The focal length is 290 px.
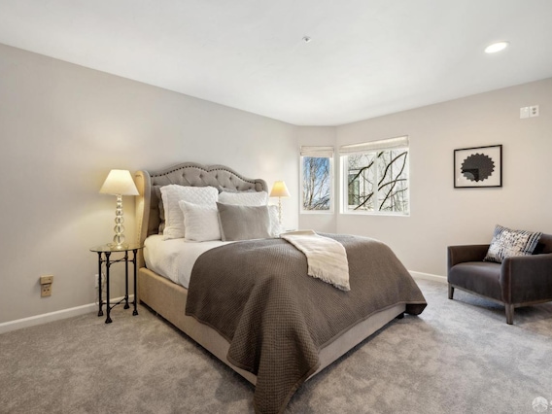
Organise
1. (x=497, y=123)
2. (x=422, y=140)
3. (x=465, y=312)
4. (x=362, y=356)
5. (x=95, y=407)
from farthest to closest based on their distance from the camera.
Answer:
(x=422, y=140), (x=497, y=123), (x=465, y=312), (x=362, y=356), (x=95, y=407)

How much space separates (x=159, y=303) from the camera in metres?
2.65

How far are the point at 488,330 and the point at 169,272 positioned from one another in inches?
108

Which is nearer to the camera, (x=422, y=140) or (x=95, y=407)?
(x=95, y=407)

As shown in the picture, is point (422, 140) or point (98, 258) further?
point (422, 140)

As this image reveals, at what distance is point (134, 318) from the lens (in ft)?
9.04

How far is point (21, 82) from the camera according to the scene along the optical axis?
2.60m

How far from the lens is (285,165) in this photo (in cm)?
486

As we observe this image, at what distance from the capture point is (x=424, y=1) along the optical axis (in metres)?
1.86

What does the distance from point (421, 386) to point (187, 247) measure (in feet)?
6.34

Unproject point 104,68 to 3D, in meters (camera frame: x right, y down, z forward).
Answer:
(-1.73, -1.40, 2.95)

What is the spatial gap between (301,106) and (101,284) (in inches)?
127

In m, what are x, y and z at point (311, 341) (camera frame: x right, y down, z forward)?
(0.19, 0.70, 1.48)

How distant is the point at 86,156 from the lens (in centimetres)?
292

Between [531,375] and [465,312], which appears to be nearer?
[531,375]

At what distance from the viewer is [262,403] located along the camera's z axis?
1.36m

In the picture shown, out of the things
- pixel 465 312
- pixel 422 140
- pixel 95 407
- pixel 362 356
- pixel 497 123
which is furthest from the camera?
pixel 422 140

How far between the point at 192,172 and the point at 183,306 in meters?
1.81

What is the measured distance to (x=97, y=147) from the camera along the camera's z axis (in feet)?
9.79

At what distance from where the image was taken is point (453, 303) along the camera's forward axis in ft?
9.77

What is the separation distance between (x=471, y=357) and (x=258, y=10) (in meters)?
2.85

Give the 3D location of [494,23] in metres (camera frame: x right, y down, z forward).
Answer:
(1.64, -1.38, 2.08)

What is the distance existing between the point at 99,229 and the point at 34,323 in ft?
3.13
